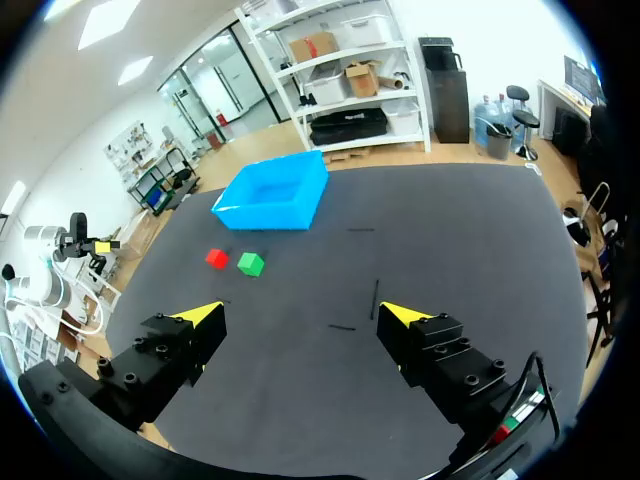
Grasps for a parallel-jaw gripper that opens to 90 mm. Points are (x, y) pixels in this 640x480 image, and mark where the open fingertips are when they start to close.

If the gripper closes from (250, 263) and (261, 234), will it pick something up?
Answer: No

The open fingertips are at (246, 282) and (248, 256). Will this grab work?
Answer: Yes

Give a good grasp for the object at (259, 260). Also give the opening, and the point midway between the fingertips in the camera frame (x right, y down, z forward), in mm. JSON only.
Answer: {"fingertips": [[236, 276], [272, 256]], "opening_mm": 81, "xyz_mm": [-100, 61, 373]}

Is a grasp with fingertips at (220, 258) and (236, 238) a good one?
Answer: No

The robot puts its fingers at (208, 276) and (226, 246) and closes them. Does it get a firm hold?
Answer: Yes

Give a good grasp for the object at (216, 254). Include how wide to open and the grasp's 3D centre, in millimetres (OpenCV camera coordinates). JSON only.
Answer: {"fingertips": [[211, 271], [228, 250]], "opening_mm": 59, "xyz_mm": [-191, 59, 422]}

